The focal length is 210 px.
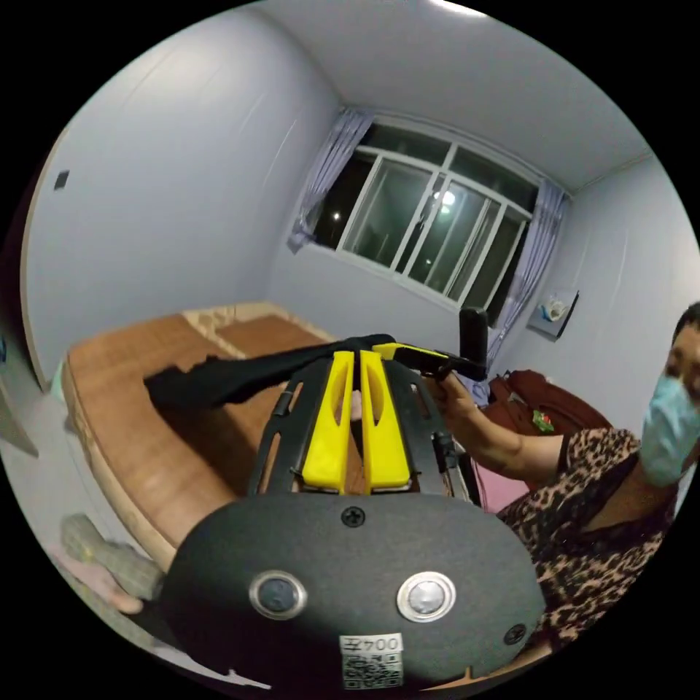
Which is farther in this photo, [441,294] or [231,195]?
[441,294]

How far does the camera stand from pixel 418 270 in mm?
2554

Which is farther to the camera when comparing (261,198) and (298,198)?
(298,198)

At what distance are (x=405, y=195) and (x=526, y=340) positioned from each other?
248.9 centimetres

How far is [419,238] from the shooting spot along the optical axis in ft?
7.923

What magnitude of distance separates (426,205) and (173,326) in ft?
10.128

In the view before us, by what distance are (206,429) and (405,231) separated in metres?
2.959

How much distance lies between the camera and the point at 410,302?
261.7 centimetres

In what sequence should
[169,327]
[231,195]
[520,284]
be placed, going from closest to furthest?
[169,327], [231,195], [520,284]

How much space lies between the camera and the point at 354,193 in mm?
2411

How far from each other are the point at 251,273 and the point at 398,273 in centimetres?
205.1

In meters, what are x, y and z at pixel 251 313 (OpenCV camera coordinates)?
(-0.934, -0.397, 1.737)

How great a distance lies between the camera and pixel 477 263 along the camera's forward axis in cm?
228.7

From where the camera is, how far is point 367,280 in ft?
8.784

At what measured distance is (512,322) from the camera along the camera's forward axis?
2.181 metres

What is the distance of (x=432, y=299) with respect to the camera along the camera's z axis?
2.536m

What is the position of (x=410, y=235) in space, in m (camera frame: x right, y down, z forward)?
(0.769, -1.637, 2.429)

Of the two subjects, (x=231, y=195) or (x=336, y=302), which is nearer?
(x=231, y=195)

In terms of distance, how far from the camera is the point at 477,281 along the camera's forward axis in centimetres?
237.7

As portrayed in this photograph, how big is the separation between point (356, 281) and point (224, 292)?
1777mm

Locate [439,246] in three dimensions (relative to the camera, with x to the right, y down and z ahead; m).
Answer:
(1.155, -1.473, 2.387)

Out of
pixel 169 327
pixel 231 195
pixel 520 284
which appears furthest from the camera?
pixel 520 284

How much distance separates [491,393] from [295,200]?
366.1 centimetres
